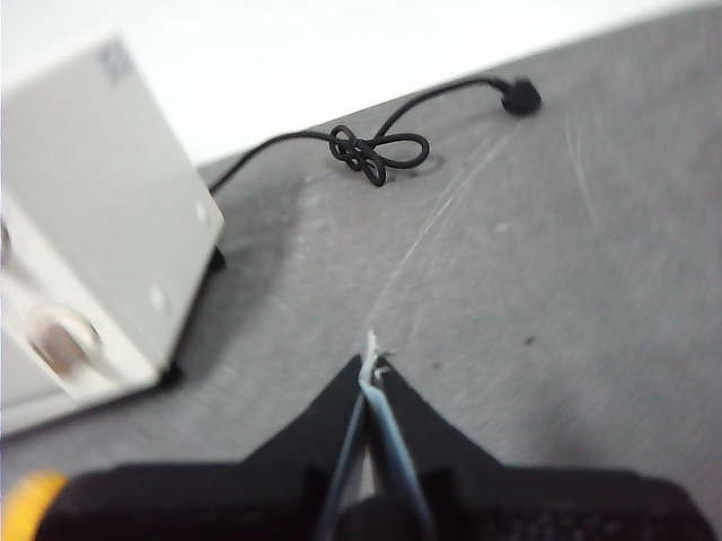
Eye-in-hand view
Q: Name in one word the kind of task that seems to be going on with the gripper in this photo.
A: Manipulation
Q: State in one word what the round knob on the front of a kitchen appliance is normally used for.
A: Adjusting
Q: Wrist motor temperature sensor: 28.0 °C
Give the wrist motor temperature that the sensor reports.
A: The wrist motor temperature is 28.0 °C.
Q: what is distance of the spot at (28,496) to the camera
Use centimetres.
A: ~29 cm
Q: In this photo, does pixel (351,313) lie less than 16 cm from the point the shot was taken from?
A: nope
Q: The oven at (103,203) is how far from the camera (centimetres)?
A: ~32 cm
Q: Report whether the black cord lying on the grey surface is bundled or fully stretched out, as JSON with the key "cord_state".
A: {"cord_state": "bundled"}
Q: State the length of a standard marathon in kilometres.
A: A standard marathon is about 42.2 kilometres long.
